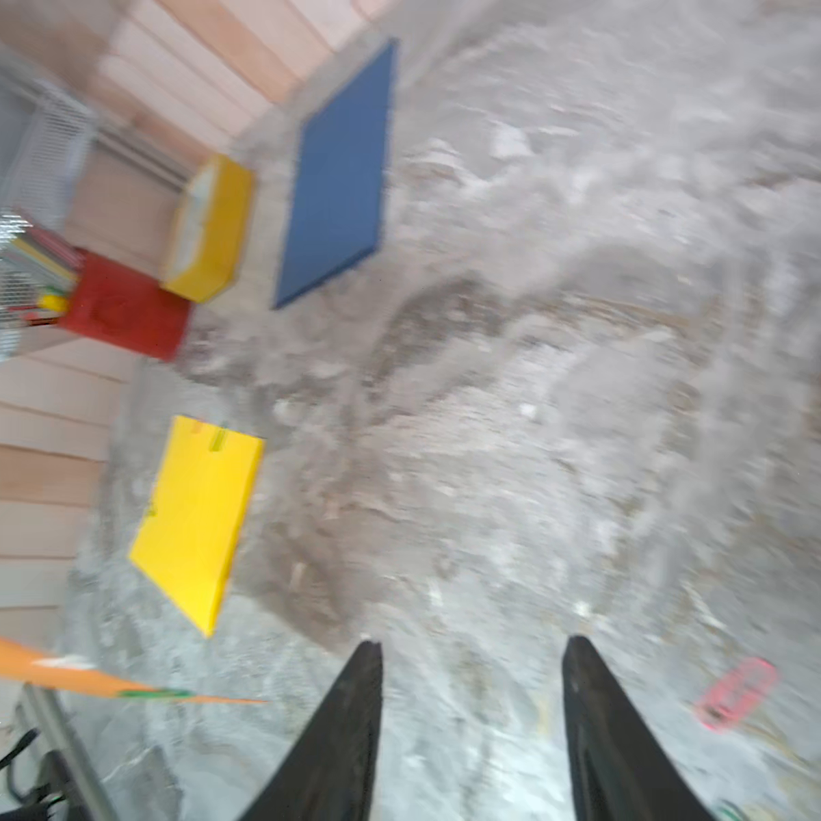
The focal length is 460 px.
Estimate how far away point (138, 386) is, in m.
0.65
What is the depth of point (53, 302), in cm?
49.9
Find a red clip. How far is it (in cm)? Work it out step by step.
Pixel: (737, 694)
Edge pixels: (703, 724), (770, 663)
Span in pixels = √((770 - 703)² + (724 - 663)²) = 91 px
Real span ≈ 3.0 cm
Depth = focal length · real span / span in pixels = 460 · 3.0 / 91 = 15.2 cm
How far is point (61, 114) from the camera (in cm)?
61.5
